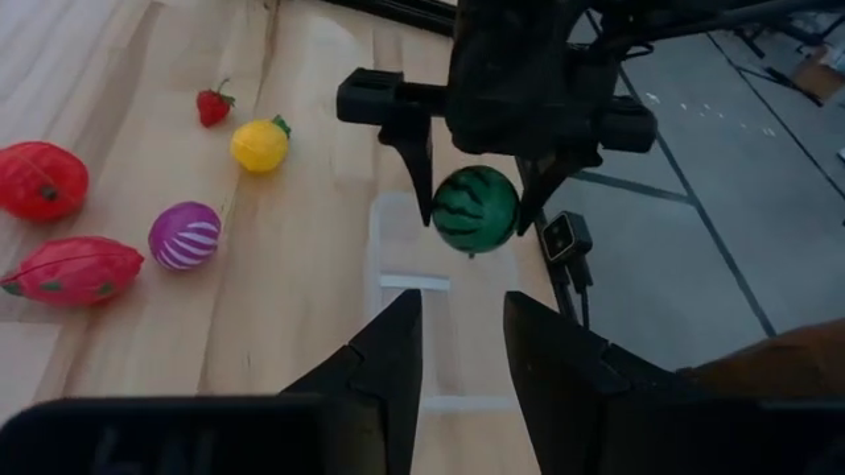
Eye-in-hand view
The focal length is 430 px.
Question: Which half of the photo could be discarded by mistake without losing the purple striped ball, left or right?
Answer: right

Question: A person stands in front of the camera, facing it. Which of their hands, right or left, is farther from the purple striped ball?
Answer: left

